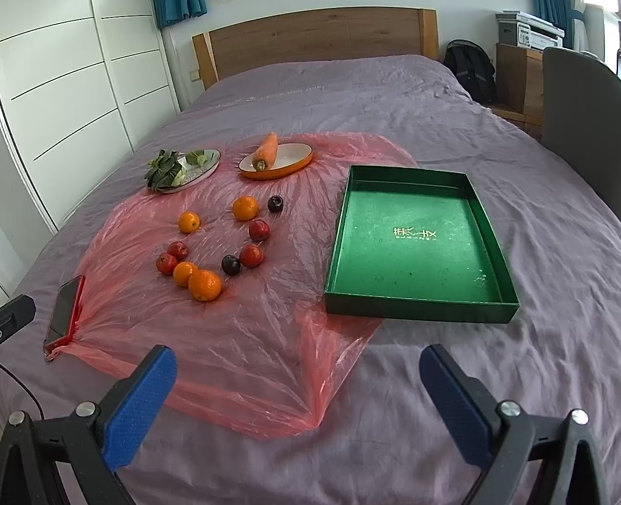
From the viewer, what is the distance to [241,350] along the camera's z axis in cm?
29.0

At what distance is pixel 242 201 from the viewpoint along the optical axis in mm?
479

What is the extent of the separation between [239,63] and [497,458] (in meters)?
2.048

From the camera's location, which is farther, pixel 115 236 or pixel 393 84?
pixel 393 84

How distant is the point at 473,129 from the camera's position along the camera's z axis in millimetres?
714

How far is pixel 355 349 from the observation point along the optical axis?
0.874 ft

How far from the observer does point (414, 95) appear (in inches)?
40.88

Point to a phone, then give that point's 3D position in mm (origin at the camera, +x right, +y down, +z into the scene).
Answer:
(66, 312), at (-430, 102, 371)

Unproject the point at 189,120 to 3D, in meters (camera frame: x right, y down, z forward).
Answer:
(-0.539, -0.603, 1.134)

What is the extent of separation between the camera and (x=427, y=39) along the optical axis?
4.335ft

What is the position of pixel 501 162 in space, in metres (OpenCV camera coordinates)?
(0.441, -0.210, 0.542)

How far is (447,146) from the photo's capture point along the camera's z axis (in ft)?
2.057

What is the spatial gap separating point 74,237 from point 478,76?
203.0 centimetres

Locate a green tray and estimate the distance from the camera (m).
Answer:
(420, 309), 0.284 m

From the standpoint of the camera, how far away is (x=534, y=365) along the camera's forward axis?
21.7cm

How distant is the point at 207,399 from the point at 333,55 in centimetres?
185.7

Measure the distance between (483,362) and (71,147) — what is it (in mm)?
1527

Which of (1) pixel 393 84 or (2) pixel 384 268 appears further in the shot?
(1) pixel 393 84

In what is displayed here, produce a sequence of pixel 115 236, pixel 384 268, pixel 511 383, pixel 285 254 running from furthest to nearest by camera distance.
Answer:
pixel 115 236
pixel 285 254
pixel 384 268
pixel 511 383
